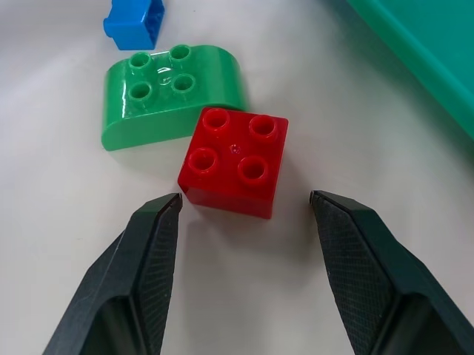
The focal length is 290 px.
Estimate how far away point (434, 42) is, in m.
0.09
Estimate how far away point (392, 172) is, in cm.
10.6
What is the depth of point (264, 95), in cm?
12.4
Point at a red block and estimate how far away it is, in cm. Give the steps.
Position in the image: (235, 160)
Edge pixels: (222, 209), (241, 111)
Size in the image = √((241 - 222)² + (209 - 111)²) = 100 px
Physical size ≈ 3.5 cm
Depth = focal length · physical size / size in the image = 290 · 3.5 / 100 = 10.2 cm
